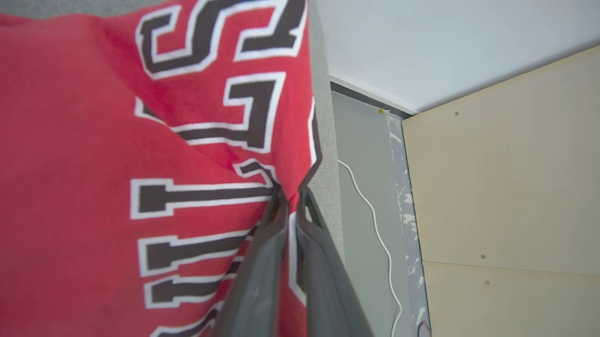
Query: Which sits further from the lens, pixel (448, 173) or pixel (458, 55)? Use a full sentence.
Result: Comparing how far pixel (458, 55) and pixel (448, 173) are from the camera, the farther is pixel (448, 173).
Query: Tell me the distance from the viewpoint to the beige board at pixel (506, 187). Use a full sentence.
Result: From the lens, the beige board at pixel (506, 187) is about 69.1 centimetres away.
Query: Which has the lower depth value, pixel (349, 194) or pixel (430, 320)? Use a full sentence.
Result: The nearer to the camera, of pixel (349, 194) and pixel (430, 320), is pixel (349, 194).
